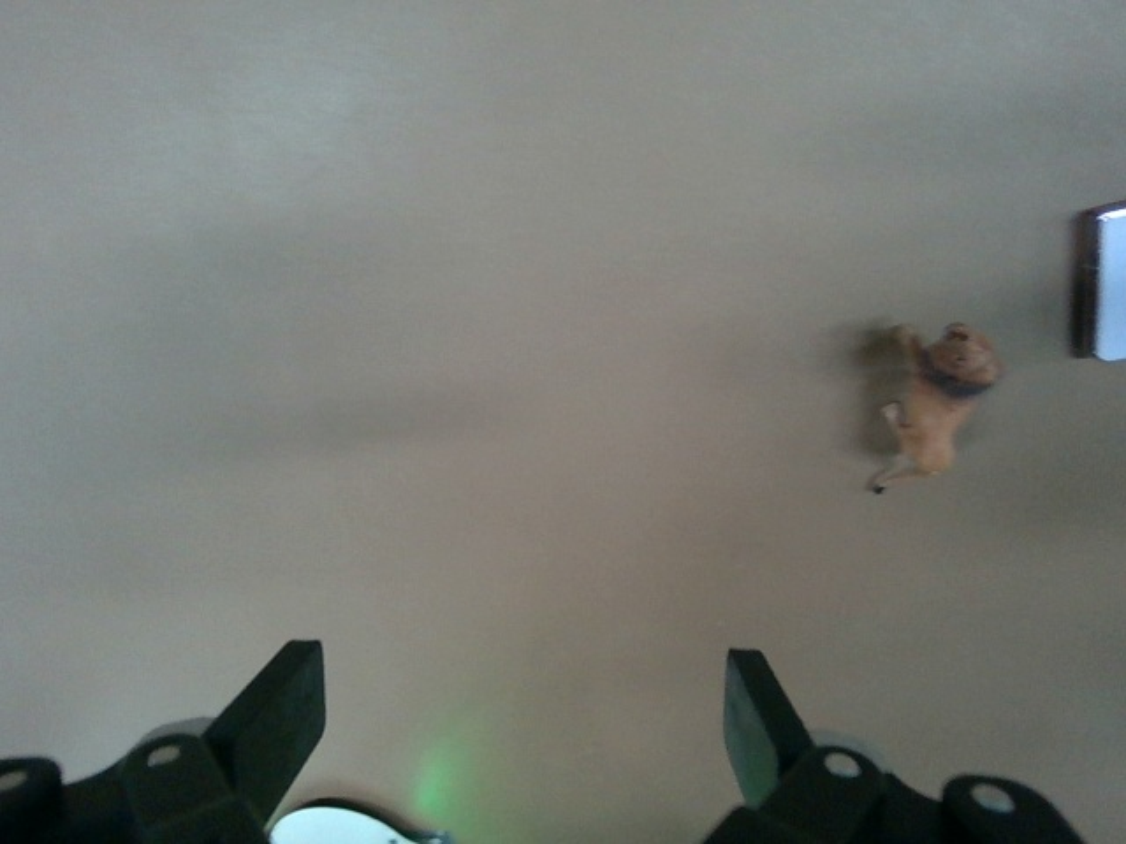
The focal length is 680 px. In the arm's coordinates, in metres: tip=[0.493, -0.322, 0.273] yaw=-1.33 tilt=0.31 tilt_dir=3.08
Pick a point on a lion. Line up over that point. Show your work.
Lion: pixel (942, 396)
Spot straight below the gripper: (593, 358)
Error right in the image ≈ 0.185 m
Error up in the image ≈ -0.001 m
Image right, in the arm's axes = (cos(yaw), sin(yaw)) = (cos(-1.33), sin(-1.33)) = (0.238, -0.971)
Image up, in the arm's axes = (-sin(yaw), cos(yaw)) = (0.971, 0.238)
Move = error right * image right + error up * image up = 0.185 * (0.238, -0.971) + (-0.001) * (0.971, 0.238) = (0.043, -0.180) m
New position = tip + move = (0.493, -0.322) + (0.043, -0.180) = (0.536, -0.502) m
Distance to move = sqrt(0.043^2 + (-0.180)^2) = 0.185 m
Already lined up (within 0.02 m)? 0.185 >= 0.02, so no
